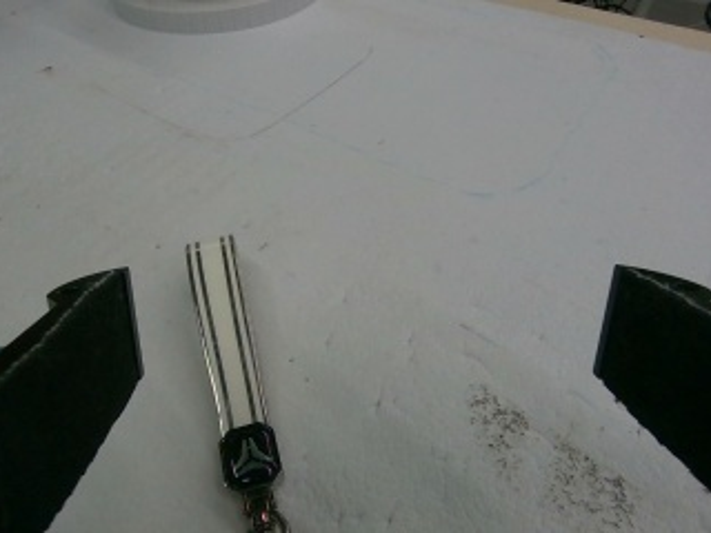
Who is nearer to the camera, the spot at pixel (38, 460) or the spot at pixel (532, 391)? the spot at pixel (38, 460)
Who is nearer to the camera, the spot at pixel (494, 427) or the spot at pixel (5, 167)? the spot at pixel (494, 427)
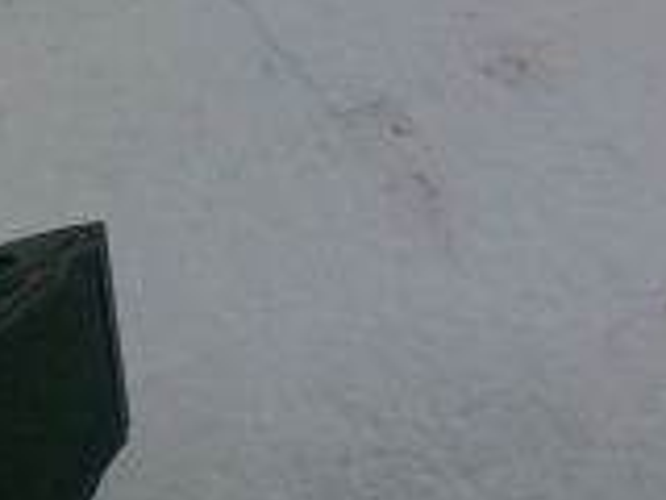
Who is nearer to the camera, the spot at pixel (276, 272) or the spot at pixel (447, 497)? the spot at pixel (447, 497)
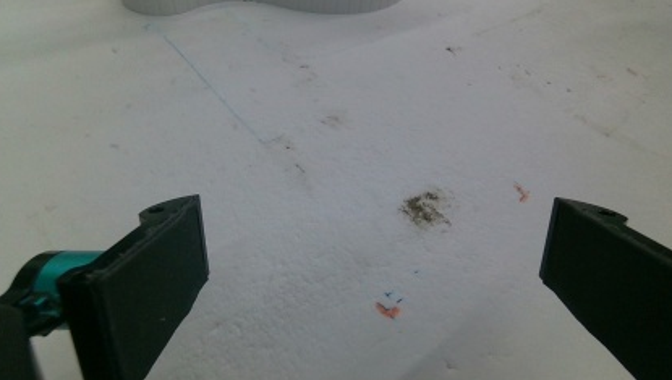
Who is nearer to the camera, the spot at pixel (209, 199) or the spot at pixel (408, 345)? the spot at pixel (408, 345)
